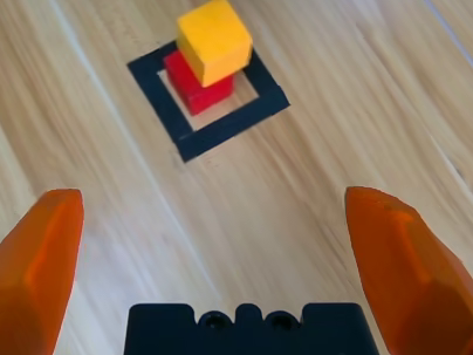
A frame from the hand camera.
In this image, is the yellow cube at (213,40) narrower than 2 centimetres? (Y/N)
N
